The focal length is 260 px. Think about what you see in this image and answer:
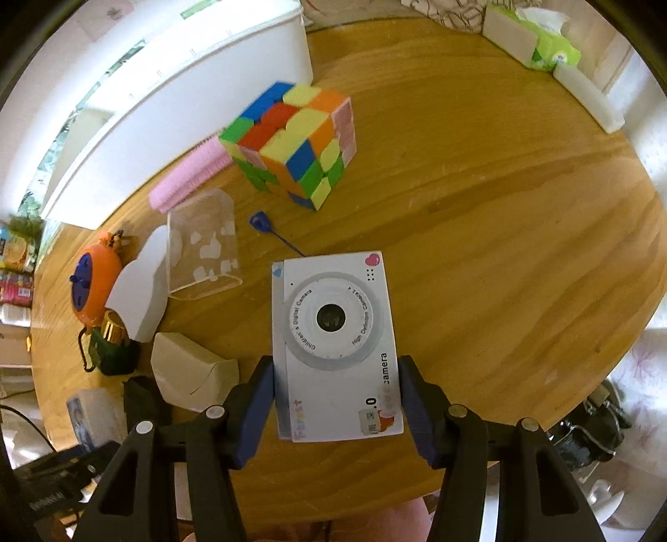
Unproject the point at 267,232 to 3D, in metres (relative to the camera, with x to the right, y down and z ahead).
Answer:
(-0.047, -0.041, 0.162)

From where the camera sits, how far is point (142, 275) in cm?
15.2

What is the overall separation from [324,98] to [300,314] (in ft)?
0.374

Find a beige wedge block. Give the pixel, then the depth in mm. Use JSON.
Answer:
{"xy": [190, 371], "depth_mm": 132}

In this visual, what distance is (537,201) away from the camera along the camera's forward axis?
5.58 inches

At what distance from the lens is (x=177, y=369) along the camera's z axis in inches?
5.27

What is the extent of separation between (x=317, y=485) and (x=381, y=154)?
23.3cm

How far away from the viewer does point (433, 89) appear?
0.164m

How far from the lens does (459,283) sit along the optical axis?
0.474 feet

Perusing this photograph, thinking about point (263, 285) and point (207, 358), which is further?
point (263, 285)

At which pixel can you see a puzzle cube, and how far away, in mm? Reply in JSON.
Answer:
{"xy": [294, 142], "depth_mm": 106}

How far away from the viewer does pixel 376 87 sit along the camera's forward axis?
0.170 meters

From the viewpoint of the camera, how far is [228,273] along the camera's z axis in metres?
0.162

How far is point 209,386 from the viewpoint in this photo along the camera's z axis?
0.129 metres

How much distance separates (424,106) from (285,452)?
0.925 ft

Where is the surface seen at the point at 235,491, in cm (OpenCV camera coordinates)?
(-8.0, 15.4, 14.5)

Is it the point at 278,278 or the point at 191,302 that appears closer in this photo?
the point at 278,278

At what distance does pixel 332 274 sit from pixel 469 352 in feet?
0.315

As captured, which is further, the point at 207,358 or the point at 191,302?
the point at 191,302
